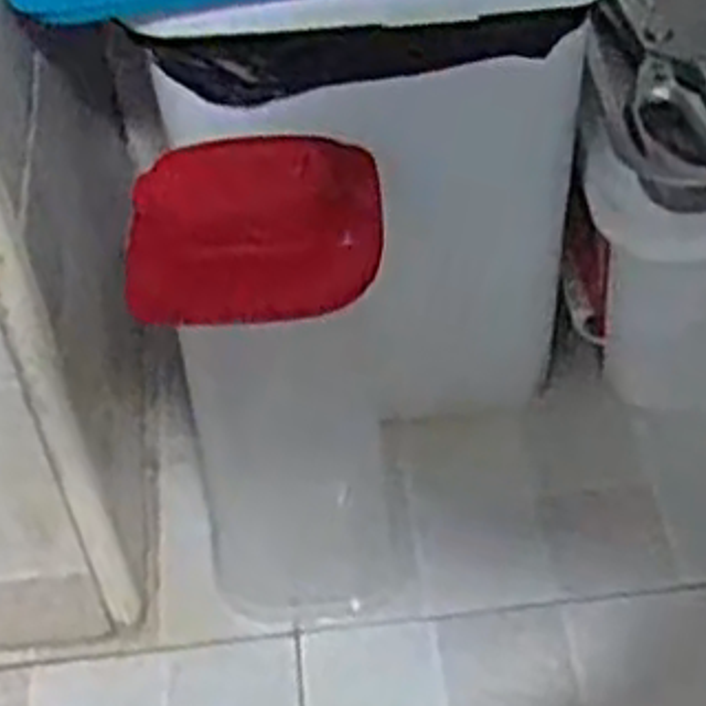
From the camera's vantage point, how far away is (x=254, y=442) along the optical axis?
75.9cm

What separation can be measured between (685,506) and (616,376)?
10.7 centimetres

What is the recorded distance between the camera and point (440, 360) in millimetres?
773

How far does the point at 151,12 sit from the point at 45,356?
0.540ft

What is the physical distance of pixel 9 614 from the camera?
2.461ft

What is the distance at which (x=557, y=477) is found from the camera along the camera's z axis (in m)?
0.781

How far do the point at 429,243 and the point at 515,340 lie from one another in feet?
0.315

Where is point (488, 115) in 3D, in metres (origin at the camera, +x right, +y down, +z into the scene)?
(0.070, -0.123, 0.687)

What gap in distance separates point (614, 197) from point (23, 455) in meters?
0.342

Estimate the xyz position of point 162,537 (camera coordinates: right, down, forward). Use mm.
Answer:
(-111, 107, 787)

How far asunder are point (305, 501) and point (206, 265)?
230 mm

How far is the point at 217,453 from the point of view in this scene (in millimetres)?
759

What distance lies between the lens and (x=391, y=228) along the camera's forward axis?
0.728 m

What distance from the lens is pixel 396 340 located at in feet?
2.485

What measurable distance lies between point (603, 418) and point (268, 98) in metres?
0.297

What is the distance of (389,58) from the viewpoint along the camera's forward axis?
0.637m

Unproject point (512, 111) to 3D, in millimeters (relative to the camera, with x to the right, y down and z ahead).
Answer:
(83, -126, 692)

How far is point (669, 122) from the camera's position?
0.705m
